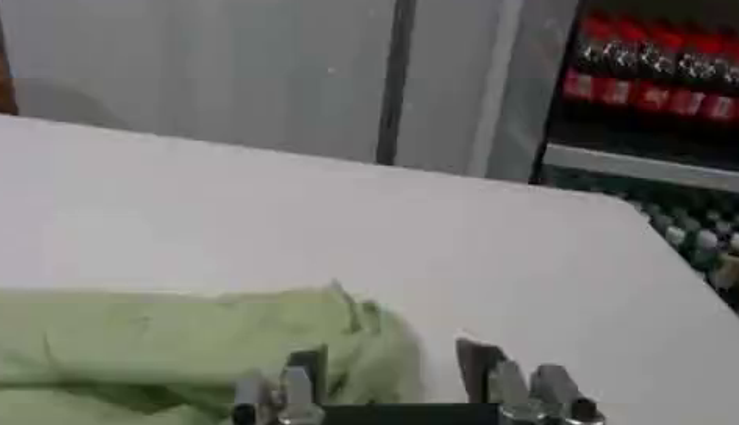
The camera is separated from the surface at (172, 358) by 0.302 m.
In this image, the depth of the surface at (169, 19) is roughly 1.618 m.
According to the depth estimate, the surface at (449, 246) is 0.474 m from the camera.
